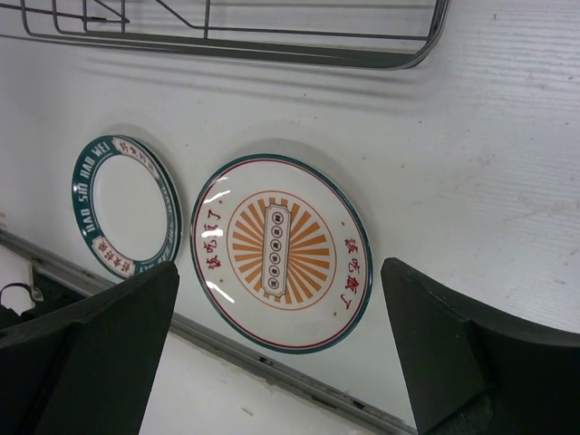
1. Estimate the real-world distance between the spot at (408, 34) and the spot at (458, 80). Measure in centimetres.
approx. 5.0 centimetres
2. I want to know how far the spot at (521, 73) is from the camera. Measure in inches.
approx. 9.3 inches
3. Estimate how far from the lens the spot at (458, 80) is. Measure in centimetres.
approx. 25.5 centimetres
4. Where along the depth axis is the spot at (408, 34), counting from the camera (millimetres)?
approx. 262 millimetres
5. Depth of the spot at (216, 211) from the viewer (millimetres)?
approx. 371 millimetres
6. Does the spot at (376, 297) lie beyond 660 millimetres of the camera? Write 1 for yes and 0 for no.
0
